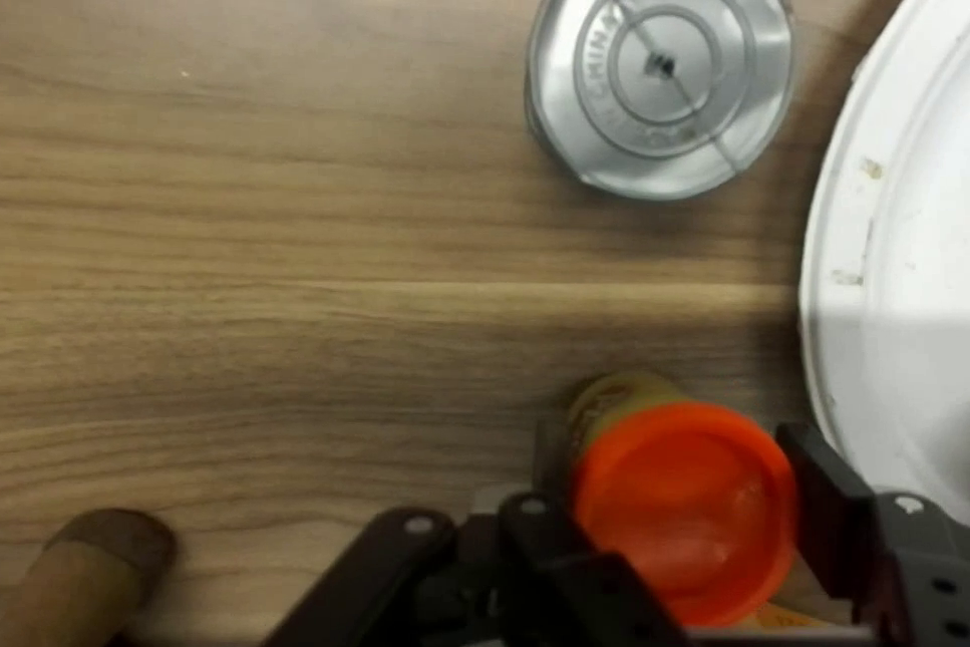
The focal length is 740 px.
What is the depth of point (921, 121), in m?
0.17
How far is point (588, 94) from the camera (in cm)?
12.2
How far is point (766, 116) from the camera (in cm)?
12.4
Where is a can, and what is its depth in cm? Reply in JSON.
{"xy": [656, 73], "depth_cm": 12.1}
